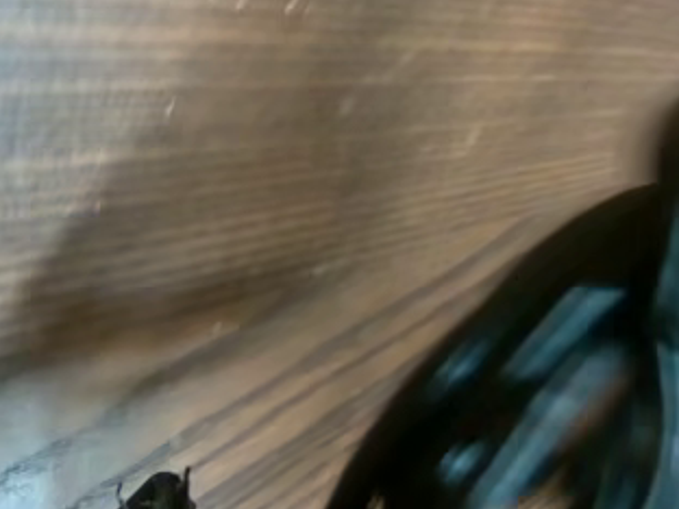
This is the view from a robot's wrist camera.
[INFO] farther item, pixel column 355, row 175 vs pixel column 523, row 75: Pixel column 523, row 75
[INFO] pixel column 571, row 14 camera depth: 24.0 centimeters
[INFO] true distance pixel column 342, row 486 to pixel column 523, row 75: 13.9 centimeters
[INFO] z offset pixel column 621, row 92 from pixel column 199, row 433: 11.0 centimeters
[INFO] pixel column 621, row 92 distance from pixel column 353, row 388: 16.2 centimeters
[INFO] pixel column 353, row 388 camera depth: 20.0 centimeters
